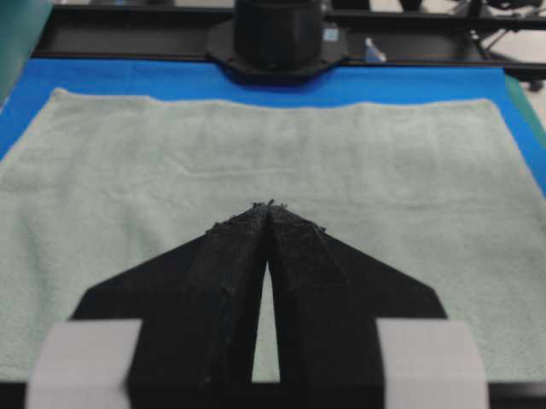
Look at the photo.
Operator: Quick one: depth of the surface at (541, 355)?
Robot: 8.8cm
